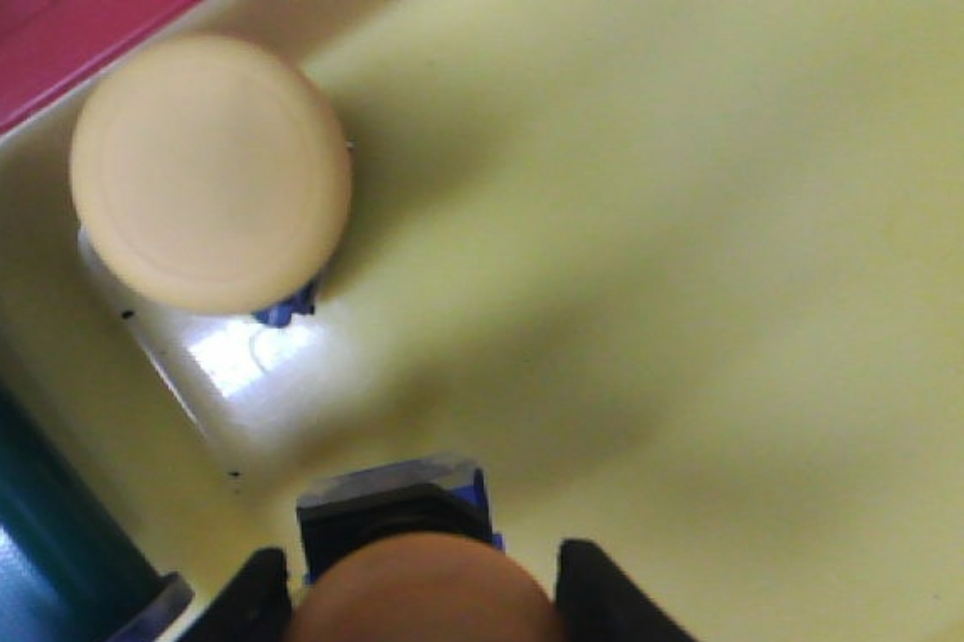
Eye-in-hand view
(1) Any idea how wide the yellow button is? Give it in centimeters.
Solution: ~3.9 cm
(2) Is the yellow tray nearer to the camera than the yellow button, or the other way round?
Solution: The yellow button
